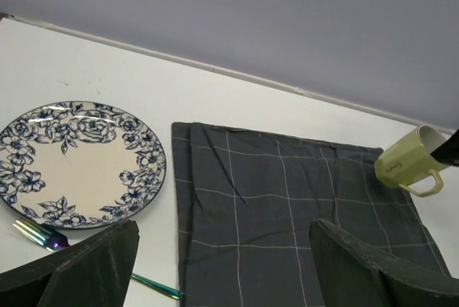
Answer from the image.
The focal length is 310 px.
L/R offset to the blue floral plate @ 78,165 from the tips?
left: 8.3 in

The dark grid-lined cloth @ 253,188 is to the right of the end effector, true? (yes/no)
yes

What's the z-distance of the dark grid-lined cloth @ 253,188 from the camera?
20.1 in

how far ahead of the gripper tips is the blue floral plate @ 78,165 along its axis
8.5 in

